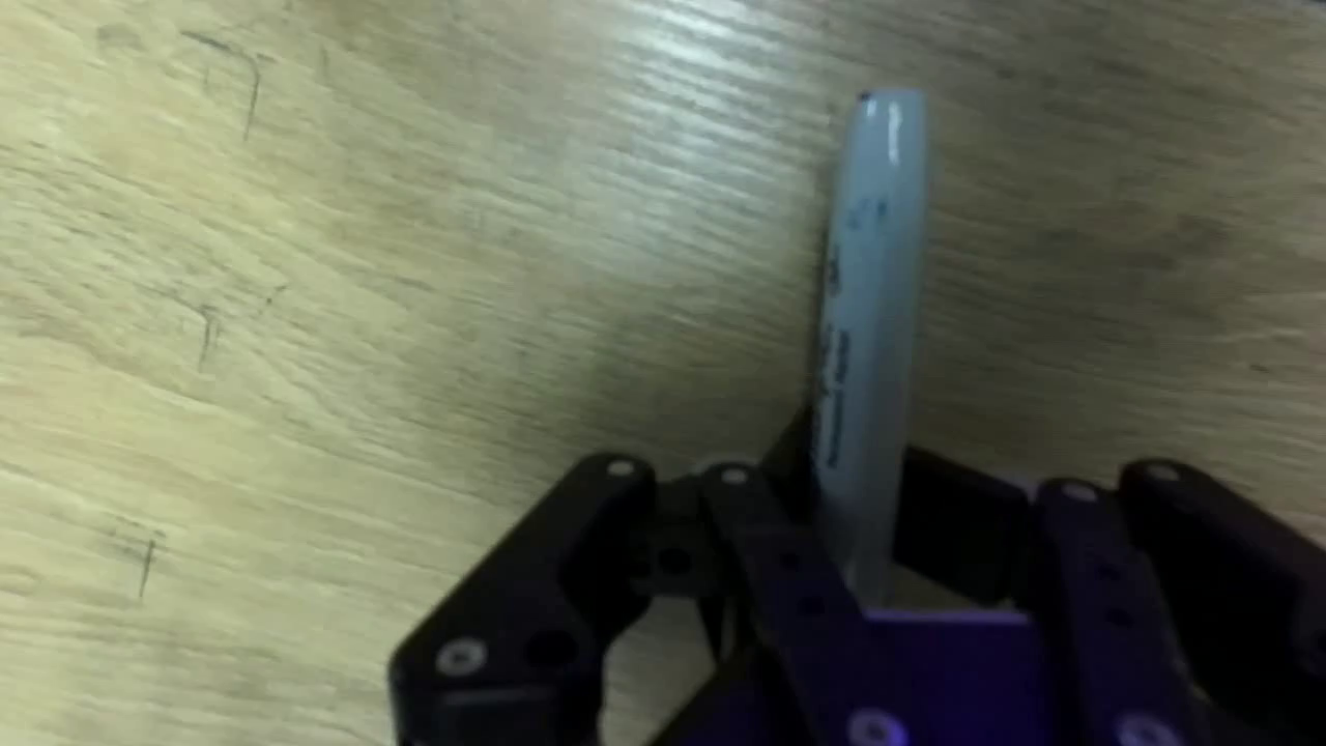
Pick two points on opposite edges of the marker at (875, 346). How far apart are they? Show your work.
Real span ≈ 1.7 cm
Edge pixels: (816, 341), (913, 350)
Span in pixels = √((913 - 816)² + (350 - 341)²) = 97 px
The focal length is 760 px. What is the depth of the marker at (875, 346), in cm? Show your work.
Distance from the camera = focal length × real span / span in pixels = 760 × 1.7 / 97 = 13.3 cm
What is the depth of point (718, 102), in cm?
16.4
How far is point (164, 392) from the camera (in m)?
0.186
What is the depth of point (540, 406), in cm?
17.9
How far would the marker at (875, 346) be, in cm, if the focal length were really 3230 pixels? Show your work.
Distance from the camera = focal length × real span / span in pixels = 3230 × 1.7 / 97 = 56.6 cm
